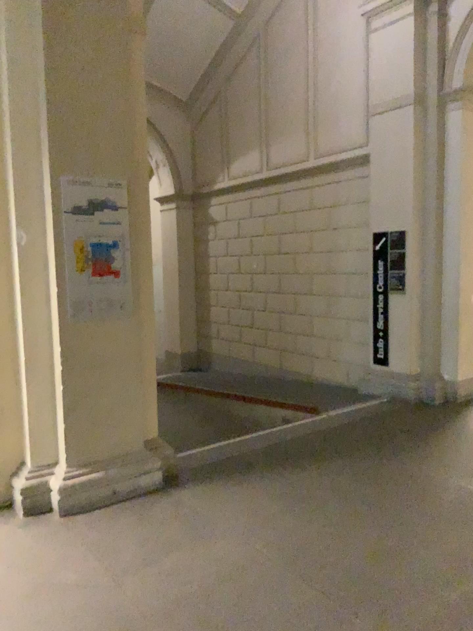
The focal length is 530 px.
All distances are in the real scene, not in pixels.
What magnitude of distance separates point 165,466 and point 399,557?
5.37ft

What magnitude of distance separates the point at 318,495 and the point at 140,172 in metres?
2.42

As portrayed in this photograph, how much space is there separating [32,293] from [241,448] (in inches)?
78.7

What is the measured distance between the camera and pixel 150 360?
3633 mm

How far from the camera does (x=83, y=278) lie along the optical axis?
11.0 feet

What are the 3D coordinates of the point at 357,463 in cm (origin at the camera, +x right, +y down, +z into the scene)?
(89, 112, 396)

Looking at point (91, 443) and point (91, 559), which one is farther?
point (91, 443)

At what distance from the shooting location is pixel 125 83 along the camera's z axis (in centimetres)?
343

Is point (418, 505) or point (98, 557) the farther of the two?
point (418, 505)

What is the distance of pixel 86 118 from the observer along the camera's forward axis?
3.29 metres

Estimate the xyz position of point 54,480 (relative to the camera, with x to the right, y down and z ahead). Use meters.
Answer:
(-1.14, 1.04, 3.31)

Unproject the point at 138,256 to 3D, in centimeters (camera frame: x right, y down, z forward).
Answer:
(-66, -38, 354)

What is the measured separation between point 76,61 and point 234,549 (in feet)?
9.76

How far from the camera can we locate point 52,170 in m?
3.18

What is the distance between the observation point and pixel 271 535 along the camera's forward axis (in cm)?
298

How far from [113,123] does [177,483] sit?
244 cm

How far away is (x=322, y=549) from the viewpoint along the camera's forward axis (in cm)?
282

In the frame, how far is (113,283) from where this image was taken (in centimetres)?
346

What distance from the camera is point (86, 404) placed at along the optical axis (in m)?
3.41

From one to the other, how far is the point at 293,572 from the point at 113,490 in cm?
136
